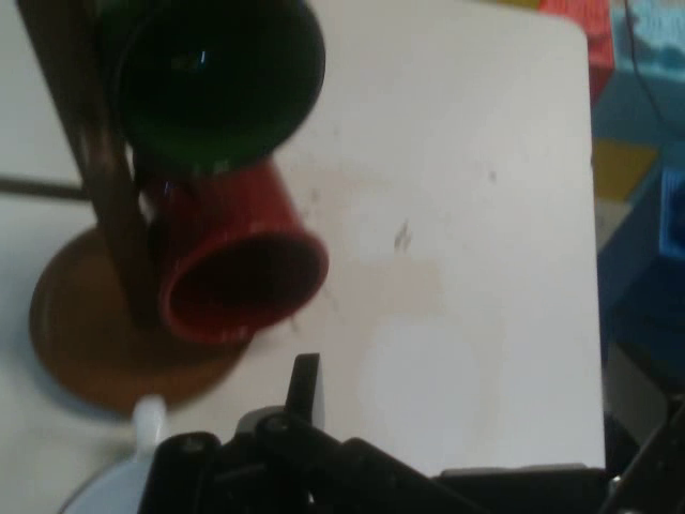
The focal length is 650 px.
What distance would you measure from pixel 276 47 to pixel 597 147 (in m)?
1.037

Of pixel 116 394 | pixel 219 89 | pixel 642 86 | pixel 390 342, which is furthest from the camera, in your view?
pixel 642 86

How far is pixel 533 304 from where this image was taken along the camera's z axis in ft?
1.643

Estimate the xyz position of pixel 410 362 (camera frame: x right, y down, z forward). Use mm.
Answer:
(48, 76, 463)

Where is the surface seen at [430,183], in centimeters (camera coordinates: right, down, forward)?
(7.5, -6.3, 55.8)

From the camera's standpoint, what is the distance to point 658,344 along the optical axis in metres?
1.028

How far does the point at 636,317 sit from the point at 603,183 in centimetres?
35.8

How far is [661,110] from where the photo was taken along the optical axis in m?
1.100

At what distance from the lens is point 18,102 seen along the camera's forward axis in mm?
555

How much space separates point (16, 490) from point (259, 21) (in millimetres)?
307

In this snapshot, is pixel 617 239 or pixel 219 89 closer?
pixel 219 89

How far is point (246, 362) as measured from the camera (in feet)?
1.486

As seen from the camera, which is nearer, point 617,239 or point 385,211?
point 385,211

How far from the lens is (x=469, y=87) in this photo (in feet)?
2.063

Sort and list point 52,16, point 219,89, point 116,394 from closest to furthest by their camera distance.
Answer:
point 52,16 → point 219,89 → point 116,394

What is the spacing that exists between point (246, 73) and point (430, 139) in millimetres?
304

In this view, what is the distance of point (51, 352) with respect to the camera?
16.53 inches

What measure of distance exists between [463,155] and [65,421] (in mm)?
382

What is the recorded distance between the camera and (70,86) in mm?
266

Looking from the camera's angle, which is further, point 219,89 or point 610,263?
point 610,263

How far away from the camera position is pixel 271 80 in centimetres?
30.3

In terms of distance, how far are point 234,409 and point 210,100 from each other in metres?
0.215

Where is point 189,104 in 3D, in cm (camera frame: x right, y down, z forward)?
(-7.3, -7.2, 31.0)
